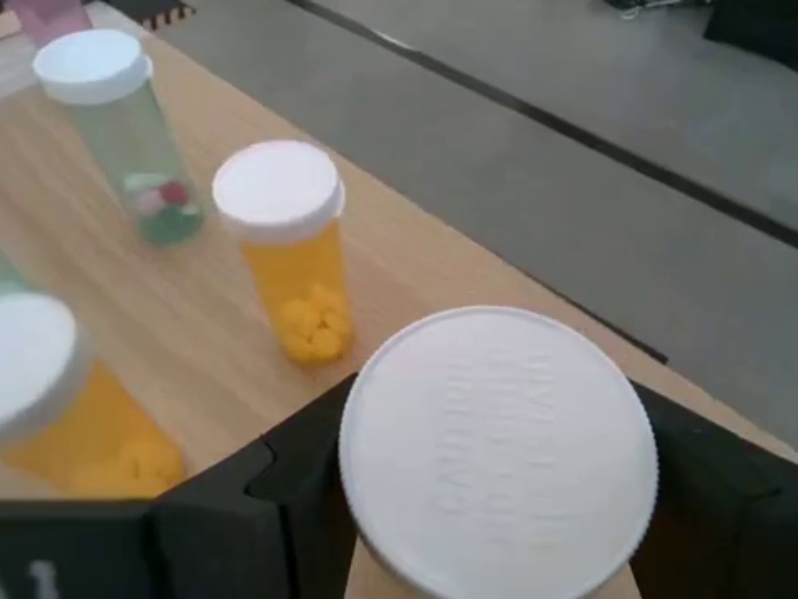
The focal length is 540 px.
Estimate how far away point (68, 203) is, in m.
0.193
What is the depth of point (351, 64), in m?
2.013
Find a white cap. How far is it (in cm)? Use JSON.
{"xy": [501, 458], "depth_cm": 7.3}
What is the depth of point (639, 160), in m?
1.718
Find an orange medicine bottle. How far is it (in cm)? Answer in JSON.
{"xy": [7, 390], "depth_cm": 8.2}
